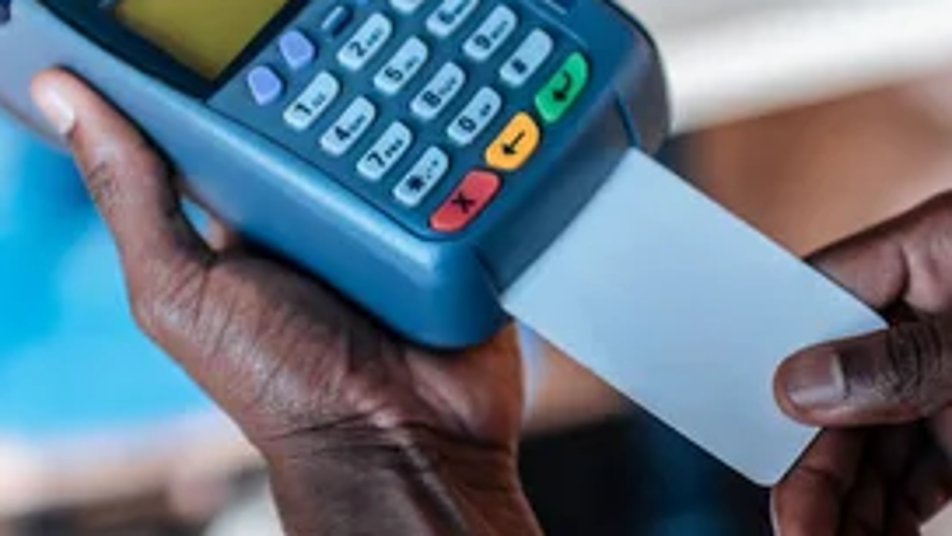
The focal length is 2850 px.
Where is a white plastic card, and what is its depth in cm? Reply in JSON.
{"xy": [687, 313], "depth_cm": 58.7}
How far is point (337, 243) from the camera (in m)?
0.591
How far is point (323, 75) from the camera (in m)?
0.598
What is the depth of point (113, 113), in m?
0.599
